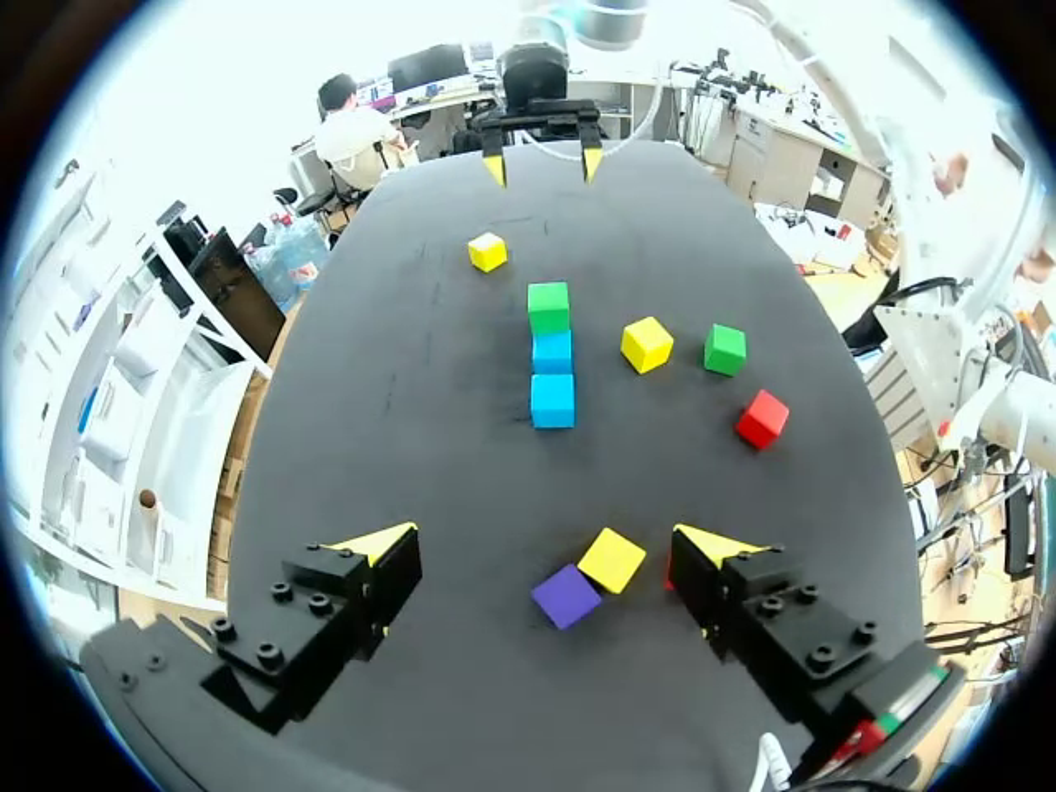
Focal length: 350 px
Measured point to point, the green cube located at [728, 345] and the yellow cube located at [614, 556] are 193 mm apart.
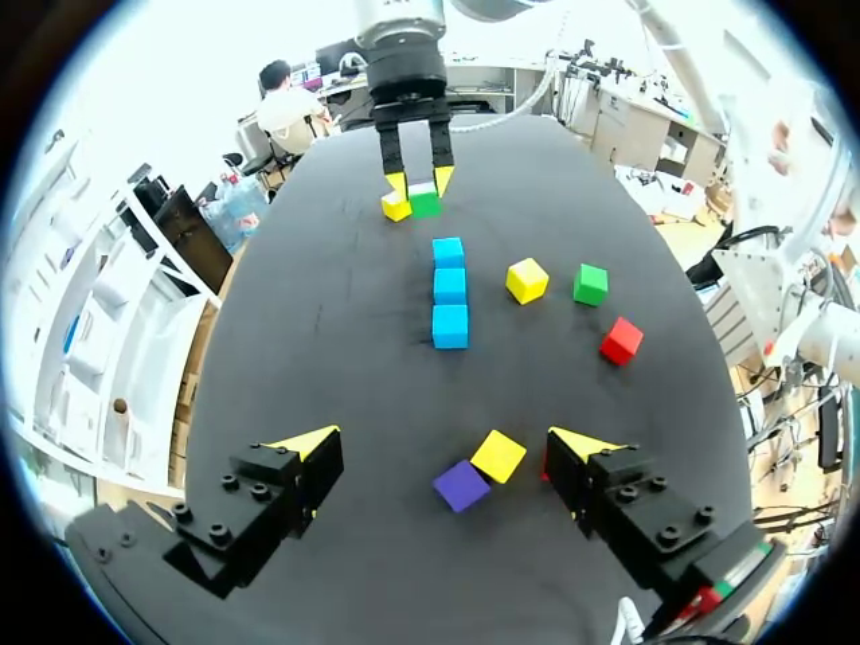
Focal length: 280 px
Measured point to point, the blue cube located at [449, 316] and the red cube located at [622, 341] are 164 mm apart.
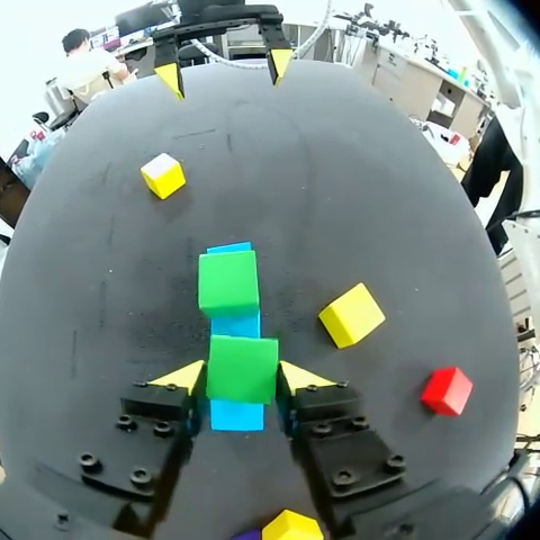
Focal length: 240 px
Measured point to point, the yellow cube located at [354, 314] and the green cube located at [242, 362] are 80 mm apart.
